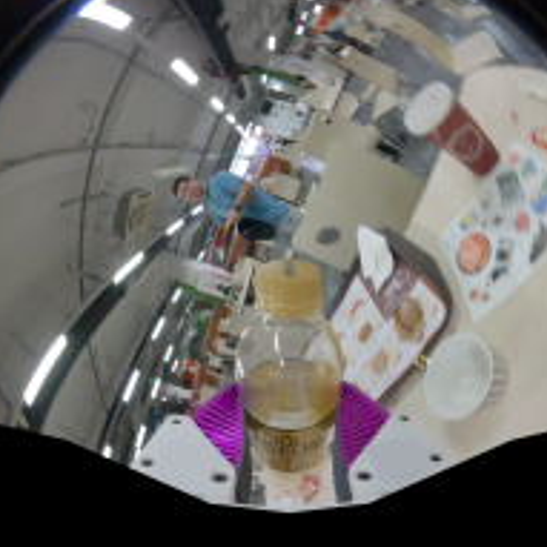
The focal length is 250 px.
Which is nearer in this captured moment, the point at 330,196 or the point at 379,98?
the point at 330,196

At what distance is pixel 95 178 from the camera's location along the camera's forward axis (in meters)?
2.859

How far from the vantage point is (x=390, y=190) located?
0.615 m

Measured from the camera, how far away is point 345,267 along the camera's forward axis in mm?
670

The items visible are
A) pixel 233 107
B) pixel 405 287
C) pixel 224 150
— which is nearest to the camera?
pixel 405 287

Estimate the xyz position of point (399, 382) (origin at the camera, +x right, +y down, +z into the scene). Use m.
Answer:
(0.169, 0.147, 0.284)

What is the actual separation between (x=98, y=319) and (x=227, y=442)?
14.230 feet

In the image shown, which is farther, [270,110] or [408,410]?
[270,110]

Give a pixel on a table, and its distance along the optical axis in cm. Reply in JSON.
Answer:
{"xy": [465, 325], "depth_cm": 22.1}

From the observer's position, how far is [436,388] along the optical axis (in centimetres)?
18.1

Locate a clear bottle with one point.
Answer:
(287, 388)

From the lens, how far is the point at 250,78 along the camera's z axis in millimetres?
5429

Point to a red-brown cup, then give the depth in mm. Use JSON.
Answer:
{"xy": [468, 138], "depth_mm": 192}

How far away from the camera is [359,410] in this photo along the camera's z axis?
0.095m

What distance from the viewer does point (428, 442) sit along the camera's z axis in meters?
0.060

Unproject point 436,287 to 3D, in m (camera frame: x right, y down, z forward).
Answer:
(0.207, 0.016, 0.270)

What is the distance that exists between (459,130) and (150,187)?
18.743 feet

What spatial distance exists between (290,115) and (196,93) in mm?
3225

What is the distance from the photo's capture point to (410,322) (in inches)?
12.27

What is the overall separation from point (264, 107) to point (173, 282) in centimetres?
609.0
